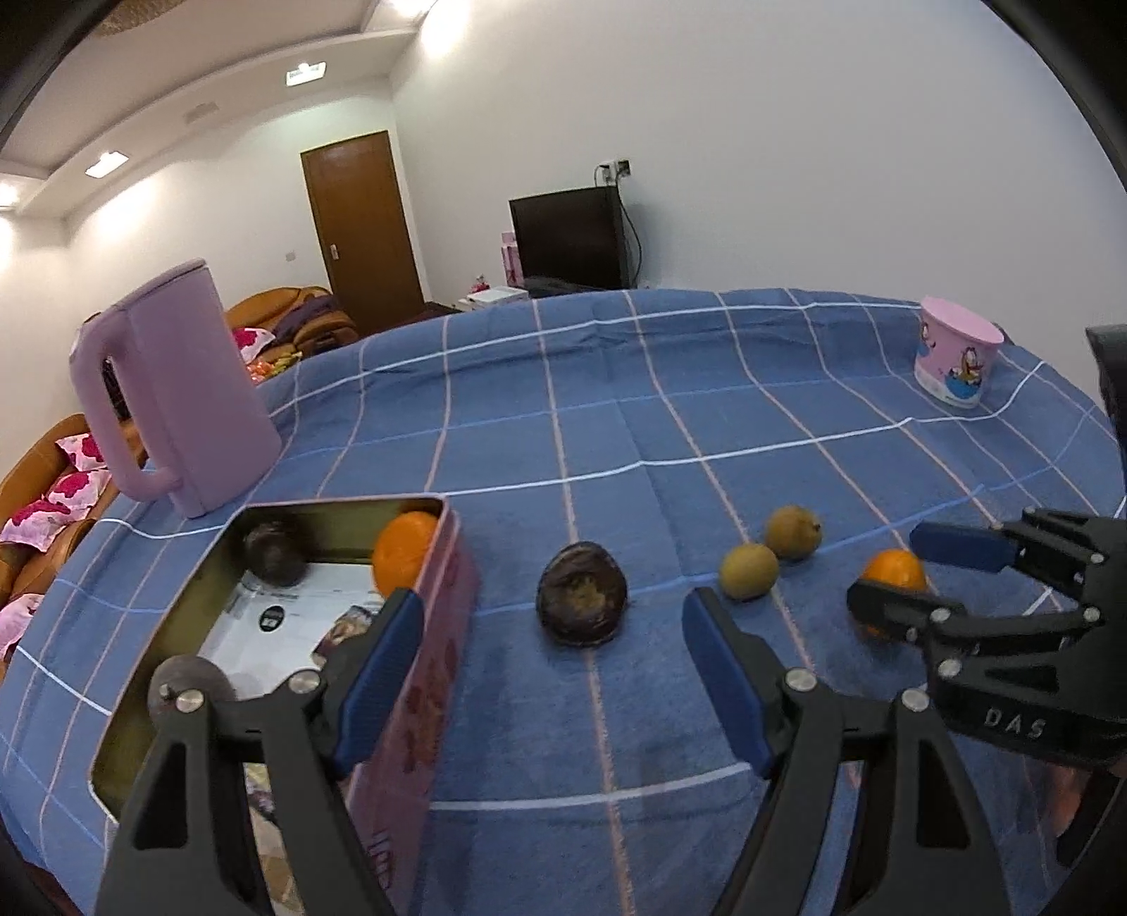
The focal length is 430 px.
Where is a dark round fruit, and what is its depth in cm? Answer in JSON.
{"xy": [581, 592], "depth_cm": 16.9}
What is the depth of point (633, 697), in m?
0.15
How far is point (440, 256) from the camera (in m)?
3.37
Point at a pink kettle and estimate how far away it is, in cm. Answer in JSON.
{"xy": [201, 418], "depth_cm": 27.9}
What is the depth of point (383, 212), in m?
3.36
